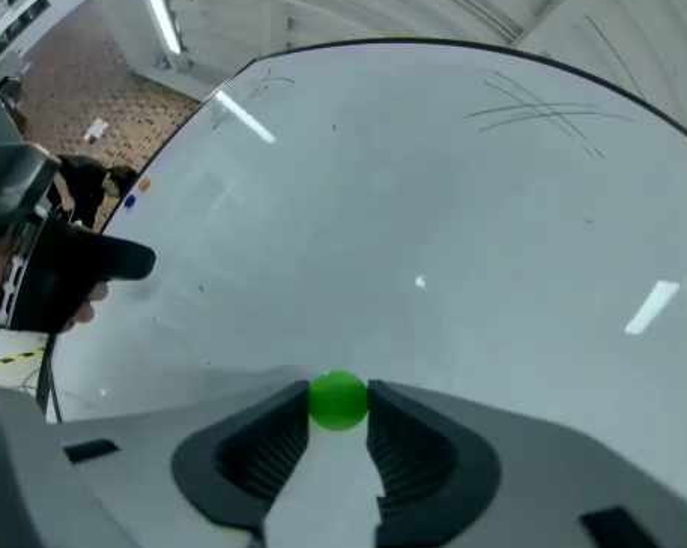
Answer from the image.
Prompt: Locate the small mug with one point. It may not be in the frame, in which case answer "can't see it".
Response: can't see it

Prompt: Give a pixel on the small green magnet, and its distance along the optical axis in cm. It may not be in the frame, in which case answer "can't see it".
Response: (338, 401), 10.7 centimetres

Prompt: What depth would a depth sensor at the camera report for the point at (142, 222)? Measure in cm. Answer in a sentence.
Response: From the viewpoint of this photo, the point at (142, 222) is 26.9 centimetres away.

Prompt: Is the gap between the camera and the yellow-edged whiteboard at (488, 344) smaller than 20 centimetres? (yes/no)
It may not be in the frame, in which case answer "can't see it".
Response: can't see it

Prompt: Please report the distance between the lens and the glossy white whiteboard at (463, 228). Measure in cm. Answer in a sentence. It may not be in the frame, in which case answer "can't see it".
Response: The picture puts the glossy white whiteboard at (463, 228) at a depth of 14.2 centimetres.

